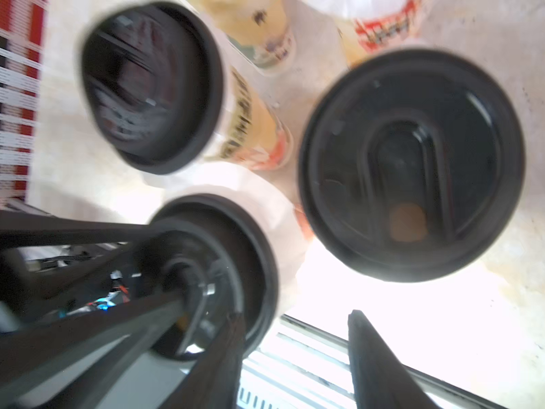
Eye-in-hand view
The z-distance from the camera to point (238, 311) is 11 centimetres.
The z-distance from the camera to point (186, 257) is 12 centimetres.
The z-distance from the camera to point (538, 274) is 20 centimetres.
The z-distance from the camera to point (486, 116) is 7 centimetres.
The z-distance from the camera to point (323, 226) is 10 centimetres.
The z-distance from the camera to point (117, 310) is 10 centimetres.
